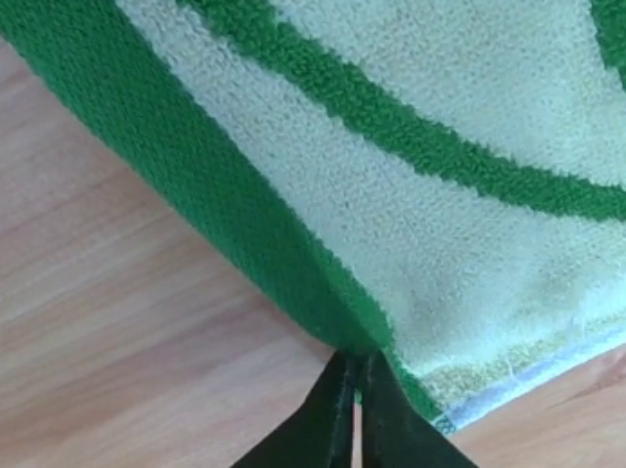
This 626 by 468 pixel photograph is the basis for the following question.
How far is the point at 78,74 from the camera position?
0.103 m

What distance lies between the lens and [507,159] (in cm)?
11.8

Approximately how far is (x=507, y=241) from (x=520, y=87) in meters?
0.030

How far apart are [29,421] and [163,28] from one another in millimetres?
90

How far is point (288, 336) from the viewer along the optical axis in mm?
142

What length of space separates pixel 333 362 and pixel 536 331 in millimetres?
44

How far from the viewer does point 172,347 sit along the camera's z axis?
5.49 inches

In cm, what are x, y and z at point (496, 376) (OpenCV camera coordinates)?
(4.0, 3.1, 15.1)

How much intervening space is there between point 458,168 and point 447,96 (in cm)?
1.3

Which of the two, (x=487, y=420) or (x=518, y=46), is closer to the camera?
(x=518, y=46)

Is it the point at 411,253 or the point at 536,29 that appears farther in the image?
the point at 411,253

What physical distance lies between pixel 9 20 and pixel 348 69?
4.6cm

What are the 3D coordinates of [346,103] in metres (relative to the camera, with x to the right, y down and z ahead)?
(0.005, -0.020, 0.110)

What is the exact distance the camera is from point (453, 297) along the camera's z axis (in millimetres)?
135

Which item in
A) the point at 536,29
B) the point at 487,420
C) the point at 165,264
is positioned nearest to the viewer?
the point at 536,29

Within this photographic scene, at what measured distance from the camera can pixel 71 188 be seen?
0.115 meters

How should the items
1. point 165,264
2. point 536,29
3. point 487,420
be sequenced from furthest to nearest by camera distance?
point 487,420
point 165,264
point 536,29

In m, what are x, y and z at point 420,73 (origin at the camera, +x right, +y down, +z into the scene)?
(0.017, -0.024, 0.108)

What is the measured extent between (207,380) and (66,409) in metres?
0.029

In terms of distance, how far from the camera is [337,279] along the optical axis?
0.430ft

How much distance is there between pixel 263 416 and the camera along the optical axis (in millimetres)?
156

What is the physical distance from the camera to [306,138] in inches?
4.44

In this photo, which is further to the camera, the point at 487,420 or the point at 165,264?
the point at 487,420
